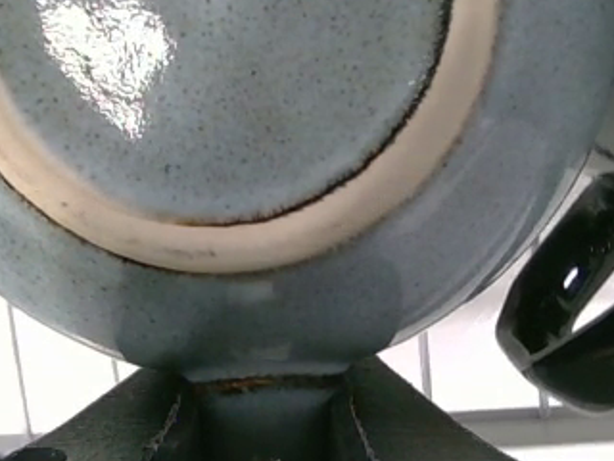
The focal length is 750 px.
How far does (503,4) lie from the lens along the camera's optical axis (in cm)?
7.8

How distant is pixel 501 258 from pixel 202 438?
0.040m

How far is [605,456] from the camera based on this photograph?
0.225 meters

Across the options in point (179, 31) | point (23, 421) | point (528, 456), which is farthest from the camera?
point (23, 421)

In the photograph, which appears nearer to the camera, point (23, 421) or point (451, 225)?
point (451, 225)

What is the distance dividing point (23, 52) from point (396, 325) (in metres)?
0.053

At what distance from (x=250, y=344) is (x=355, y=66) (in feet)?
0.116

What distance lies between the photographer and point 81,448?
0.076 meters

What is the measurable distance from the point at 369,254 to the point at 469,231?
1.2cm

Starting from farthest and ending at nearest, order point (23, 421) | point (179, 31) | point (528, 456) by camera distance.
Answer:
point (23, 421) → point (528, 456) → point (179, 31)

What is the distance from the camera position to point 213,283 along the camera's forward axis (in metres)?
0.087

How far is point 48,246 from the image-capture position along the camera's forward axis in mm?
86

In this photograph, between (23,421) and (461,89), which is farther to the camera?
(23,421)

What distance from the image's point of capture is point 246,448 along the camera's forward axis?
9.9 centimetres

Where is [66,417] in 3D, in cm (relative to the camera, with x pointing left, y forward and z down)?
(8.0, 25.0, 6.2)

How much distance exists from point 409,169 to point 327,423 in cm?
3.0

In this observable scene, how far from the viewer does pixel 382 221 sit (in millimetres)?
85

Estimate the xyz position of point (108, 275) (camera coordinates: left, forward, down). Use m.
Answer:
(0.023, 0.087, 0.005)

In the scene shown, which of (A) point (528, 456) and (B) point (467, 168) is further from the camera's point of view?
(A) point (528, 456)

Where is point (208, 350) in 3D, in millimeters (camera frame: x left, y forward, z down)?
(12, 92, 15)

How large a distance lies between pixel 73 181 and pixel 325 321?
33mm

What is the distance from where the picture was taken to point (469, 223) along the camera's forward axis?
0.086m

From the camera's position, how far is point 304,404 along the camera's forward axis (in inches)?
3.79
